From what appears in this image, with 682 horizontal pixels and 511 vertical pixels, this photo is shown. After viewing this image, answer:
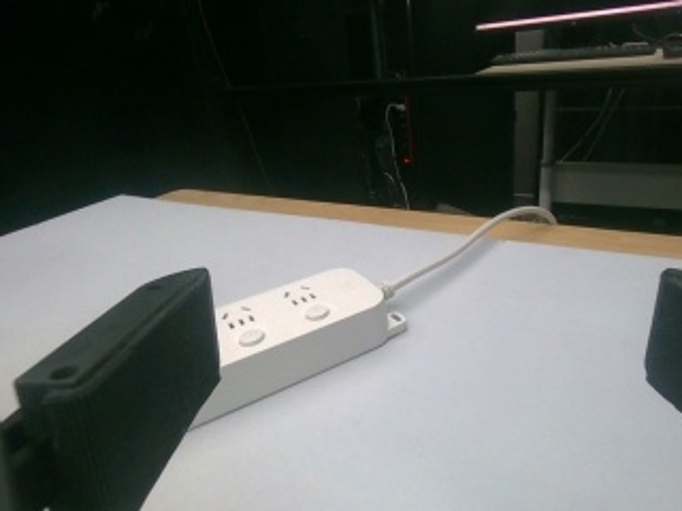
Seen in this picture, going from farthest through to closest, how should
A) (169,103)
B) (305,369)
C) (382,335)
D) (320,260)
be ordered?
(169,103), (320,260), (382,335), (305,369)

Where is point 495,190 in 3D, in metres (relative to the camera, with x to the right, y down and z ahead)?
(0.717, -0.302, 2.099)

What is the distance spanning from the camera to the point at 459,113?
2.074 meters

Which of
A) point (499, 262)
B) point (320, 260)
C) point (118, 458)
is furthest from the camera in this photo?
point (320, 260)

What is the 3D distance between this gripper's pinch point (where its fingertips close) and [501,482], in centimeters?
14.1

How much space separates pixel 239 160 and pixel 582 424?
5.136 feet

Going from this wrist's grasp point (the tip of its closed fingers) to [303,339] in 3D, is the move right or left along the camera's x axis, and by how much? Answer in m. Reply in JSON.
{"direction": "left", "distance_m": 0.040}

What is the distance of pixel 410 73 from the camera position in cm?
210.7

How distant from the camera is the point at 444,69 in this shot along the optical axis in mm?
2000

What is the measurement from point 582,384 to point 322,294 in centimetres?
16.8

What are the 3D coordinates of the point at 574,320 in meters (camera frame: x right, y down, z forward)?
(0.158, 0.044, 0.302)

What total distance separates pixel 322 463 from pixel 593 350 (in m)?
0.175

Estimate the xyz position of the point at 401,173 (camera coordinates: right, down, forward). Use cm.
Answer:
(30.1, -40.3, 226.5)

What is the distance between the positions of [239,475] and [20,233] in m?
0.560

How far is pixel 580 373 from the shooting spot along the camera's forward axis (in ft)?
0.836

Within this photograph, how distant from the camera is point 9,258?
0.542m

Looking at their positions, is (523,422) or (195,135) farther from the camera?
(195,135)

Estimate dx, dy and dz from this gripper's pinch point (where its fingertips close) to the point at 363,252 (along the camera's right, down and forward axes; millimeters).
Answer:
(4, -10, 334)

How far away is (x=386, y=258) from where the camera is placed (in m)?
0.426

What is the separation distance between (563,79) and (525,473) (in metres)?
1.013

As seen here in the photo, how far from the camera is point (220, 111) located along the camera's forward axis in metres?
1.585

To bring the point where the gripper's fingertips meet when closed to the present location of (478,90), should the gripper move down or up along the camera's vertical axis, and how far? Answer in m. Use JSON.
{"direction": "up", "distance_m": 0.402}

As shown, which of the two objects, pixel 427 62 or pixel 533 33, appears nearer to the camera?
pixel 533 33

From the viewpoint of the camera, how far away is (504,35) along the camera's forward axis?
1.623 m

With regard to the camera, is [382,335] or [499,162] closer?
[382,335]

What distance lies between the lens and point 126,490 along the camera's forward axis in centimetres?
6.6

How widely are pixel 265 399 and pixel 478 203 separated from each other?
2.050 m
